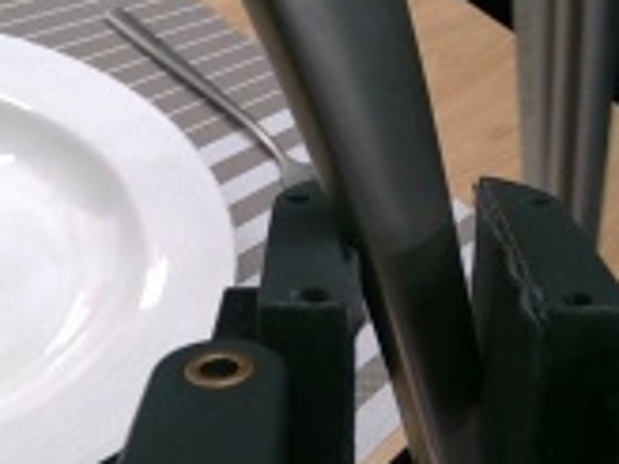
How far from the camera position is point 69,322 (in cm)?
28.0

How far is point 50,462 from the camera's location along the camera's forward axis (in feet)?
0.721

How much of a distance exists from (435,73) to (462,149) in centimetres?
6.7

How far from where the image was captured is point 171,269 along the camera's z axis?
0.279 metres

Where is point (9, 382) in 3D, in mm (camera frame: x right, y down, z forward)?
(-93, 47, 260)

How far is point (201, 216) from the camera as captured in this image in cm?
29.5

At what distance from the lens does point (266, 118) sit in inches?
15.74

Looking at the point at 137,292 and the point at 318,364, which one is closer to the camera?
the point at 318,364

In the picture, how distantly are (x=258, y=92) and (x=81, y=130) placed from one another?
0.117 metres

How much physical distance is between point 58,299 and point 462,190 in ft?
0.667

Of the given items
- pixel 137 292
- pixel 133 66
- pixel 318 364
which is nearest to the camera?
pixel 318 364

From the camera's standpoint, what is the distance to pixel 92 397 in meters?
0.242

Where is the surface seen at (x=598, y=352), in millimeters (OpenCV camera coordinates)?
(28, 12, 77)

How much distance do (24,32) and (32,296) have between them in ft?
0.554

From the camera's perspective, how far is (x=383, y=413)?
0.295m

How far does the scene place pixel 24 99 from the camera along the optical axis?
0.321 metres

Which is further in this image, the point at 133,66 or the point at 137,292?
the point at 133,66
